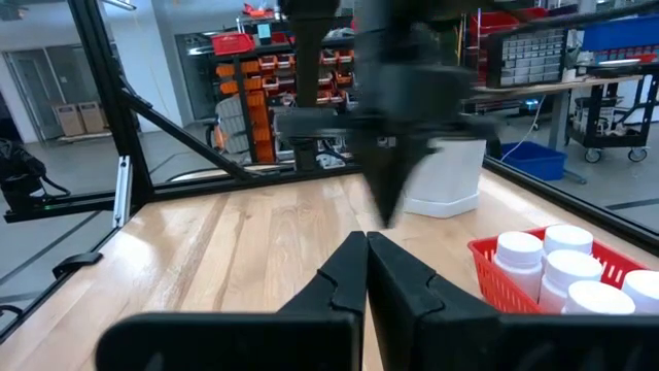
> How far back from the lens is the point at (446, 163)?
47.7 cm
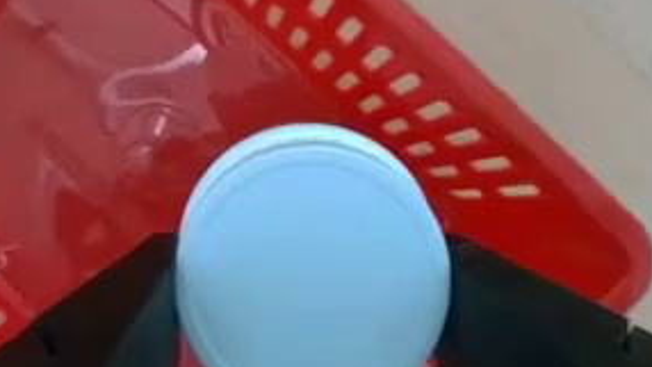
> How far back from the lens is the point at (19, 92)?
16.5 cm
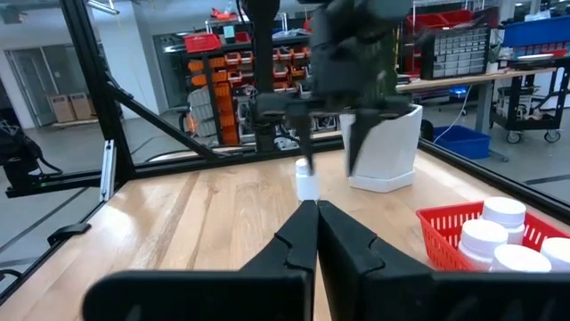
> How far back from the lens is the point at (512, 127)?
285.8 cm
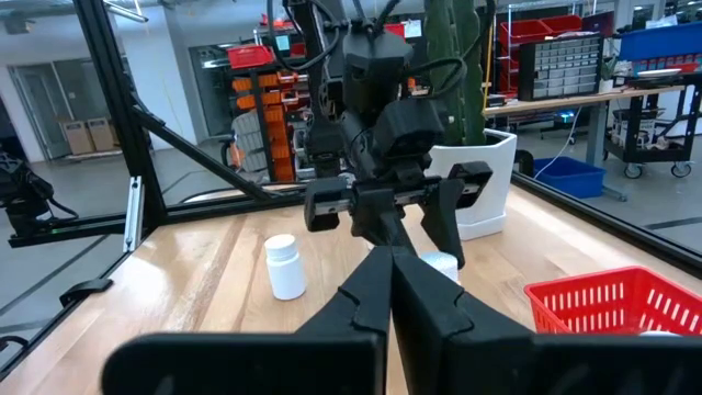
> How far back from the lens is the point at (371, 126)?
35.4 cm
